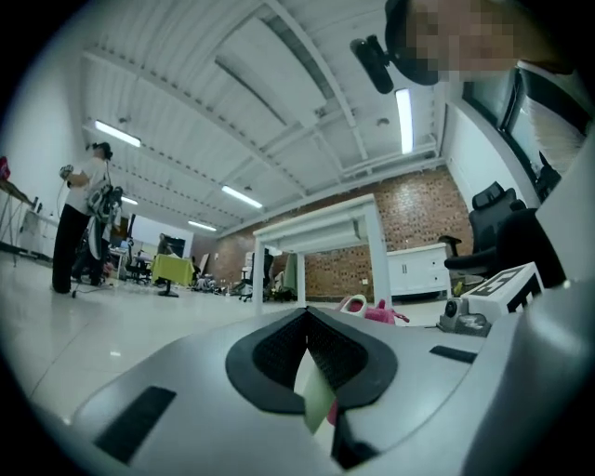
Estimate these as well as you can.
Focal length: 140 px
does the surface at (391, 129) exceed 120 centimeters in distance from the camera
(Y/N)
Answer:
Y
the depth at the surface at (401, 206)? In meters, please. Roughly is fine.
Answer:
2.33
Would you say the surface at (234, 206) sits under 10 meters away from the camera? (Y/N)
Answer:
Y
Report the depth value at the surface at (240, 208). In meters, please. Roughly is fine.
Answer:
4.58
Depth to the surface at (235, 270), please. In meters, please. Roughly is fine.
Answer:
4.49
